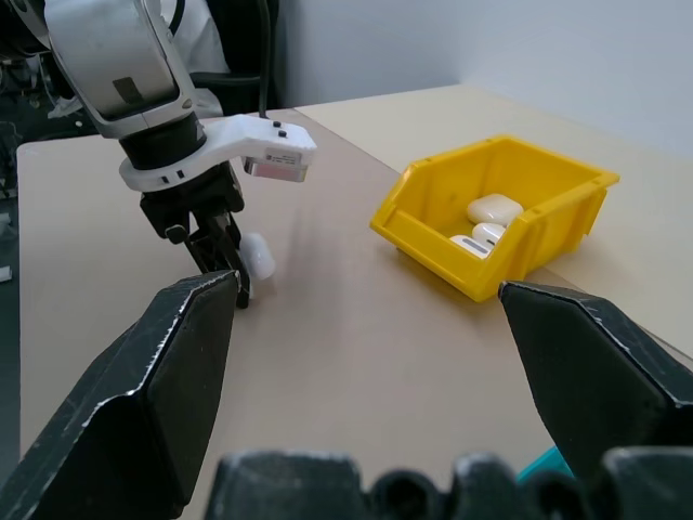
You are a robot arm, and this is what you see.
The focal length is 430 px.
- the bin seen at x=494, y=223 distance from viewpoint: 0.391 m
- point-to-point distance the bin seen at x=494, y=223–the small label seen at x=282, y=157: 0.218 m
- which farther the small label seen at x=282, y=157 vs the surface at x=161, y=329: the small label seen at x=282, y=157
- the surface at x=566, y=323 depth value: 0.075 m
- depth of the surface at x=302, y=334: 0.293 m
